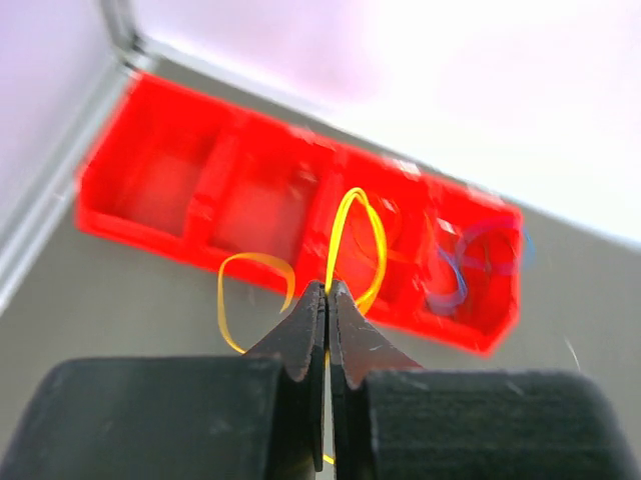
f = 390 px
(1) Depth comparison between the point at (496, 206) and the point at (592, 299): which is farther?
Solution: The point at (592, 299).
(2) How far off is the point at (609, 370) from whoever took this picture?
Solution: About 21.2 inches.
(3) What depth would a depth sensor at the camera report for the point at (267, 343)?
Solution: About 3.5 inches.
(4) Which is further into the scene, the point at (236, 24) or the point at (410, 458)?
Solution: The point at (236, 24).
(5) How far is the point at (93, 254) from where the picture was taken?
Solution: About 17.0 inches.
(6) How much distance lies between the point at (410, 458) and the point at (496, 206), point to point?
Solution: About 19.8 inches.
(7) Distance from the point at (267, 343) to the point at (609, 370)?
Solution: About 24.7 inches.
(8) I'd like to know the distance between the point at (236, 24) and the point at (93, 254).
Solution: About 13.1 inches.
